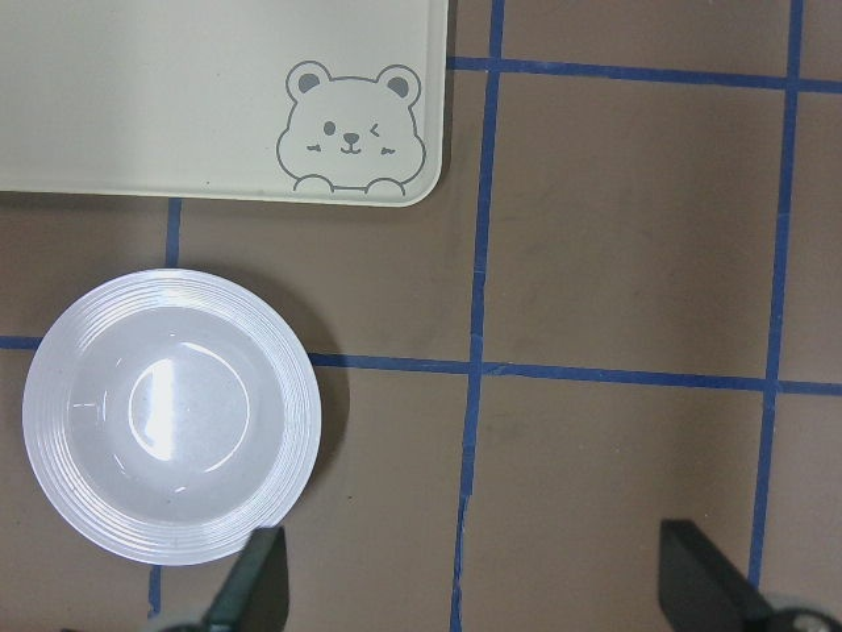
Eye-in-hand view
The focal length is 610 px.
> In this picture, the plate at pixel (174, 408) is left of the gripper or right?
left
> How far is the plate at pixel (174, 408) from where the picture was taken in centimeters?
48.0 cm
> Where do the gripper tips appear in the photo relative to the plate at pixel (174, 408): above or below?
below
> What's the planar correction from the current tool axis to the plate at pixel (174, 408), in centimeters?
20.8 cm to the left, 5.0 cm down
